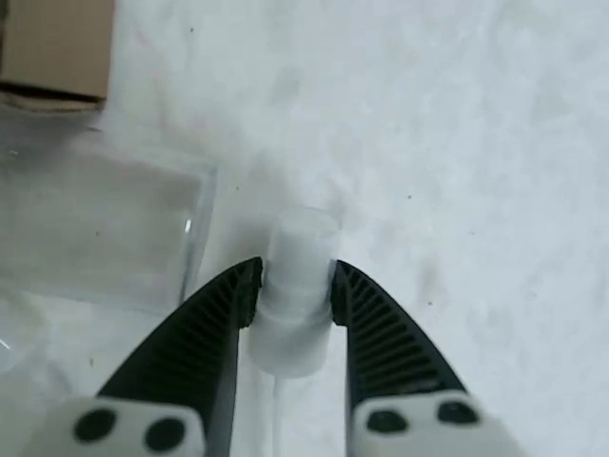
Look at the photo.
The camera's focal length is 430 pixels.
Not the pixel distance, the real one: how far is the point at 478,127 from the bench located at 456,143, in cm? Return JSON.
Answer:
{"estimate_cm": 0.9}
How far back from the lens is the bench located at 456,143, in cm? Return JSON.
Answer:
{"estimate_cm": 14.2}
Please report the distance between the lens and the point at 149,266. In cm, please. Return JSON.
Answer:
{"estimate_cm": 13.8}
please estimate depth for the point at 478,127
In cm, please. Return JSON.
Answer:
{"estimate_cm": 14.1}
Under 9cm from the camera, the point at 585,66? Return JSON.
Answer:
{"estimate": false}
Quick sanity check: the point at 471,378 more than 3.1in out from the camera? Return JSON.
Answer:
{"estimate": true}
